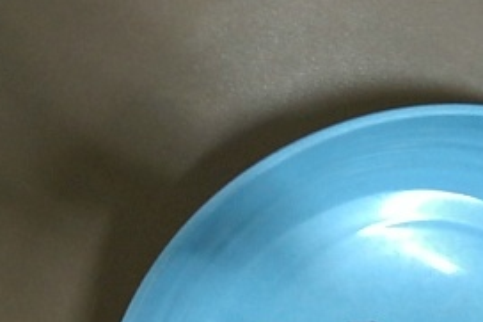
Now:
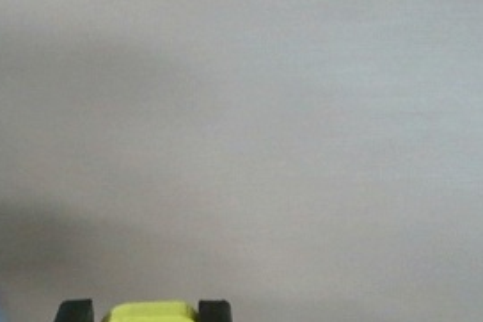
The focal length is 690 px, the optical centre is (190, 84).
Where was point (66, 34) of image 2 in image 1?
out of view
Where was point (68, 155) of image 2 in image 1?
out of view
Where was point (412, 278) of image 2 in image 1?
out of view
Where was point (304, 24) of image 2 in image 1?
out of view
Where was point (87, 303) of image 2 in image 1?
on the gripper
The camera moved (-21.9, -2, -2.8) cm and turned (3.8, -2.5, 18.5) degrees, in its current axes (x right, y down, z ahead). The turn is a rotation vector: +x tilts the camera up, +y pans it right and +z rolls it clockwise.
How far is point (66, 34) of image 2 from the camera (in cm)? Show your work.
Same point in image 1: out of view, so can't triangulate
Depth by eye ≈ 23.1 cm
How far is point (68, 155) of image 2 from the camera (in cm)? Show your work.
Same point in image 1: out of view, so can't triangulate
Depth by eye ≈ 23.2 cm
